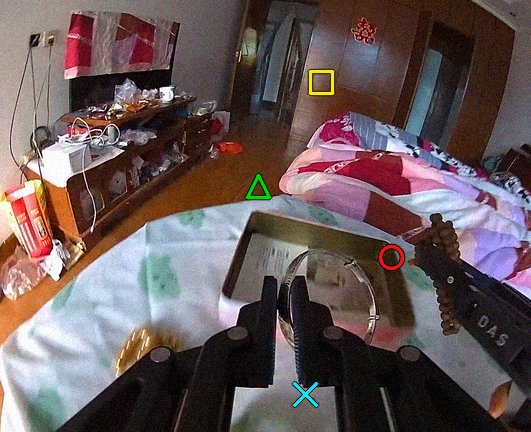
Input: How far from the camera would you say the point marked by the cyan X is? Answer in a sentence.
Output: The point marked by the cyan X sits about 17.9 cm away.
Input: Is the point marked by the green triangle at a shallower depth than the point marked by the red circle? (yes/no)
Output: no
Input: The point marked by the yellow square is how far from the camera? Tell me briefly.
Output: Close to 266.4 cm.
